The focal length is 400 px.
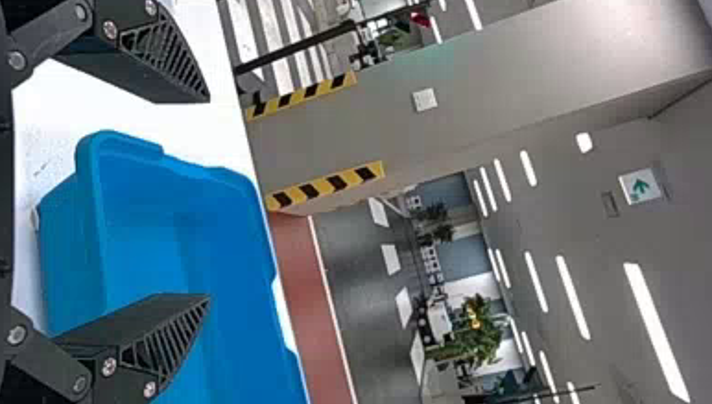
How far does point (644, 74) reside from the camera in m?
2.190

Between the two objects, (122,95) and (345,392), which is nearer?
(122,95)

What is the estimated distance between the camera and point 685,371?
3582 mm

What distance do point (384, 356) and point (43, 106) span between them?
4.902m

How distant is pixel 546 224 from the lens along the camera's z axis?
6.362 metres

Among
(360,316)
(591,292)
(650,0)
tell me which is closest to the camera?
(650,0)

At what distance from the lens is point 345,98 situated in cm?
256.7

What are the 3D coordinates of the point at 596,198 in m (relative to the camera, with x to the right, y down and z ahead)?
(2.555, -0.040, 4.272)

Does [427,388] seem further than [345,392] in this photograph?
Yes

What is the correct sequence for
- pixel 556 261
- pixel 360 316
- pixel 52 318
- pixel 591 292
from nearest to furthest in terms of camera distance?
pixel 52 318 < pixel 360 316 < pixel 591 292 < pixel 556 261

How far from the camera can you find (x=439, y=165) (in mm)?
2672

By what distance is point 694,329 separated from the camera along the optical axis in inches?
126.86

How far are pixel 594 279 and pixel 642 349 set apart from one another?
99.1cm

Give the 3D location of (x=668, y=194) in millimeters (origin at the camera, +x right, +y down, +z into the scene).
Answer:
(2313, -55, 2978)

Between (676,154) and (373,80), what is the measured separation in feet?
7.003

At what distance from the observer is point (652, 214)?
10.824 feet

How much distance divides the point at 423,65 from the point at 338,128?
0.655 metres

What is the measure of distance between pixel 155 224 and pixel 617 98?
253.9cm

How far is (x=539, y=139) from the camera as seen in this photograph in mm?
2696

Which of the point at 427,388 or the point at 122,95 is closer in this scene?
the point at 122,95

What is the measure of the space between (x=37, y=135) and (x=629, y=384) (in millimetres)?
6386

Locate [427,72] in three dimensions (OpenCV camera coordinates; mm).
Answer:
(438, -800, 2469)

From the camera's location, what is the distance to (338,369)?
3.118 meters
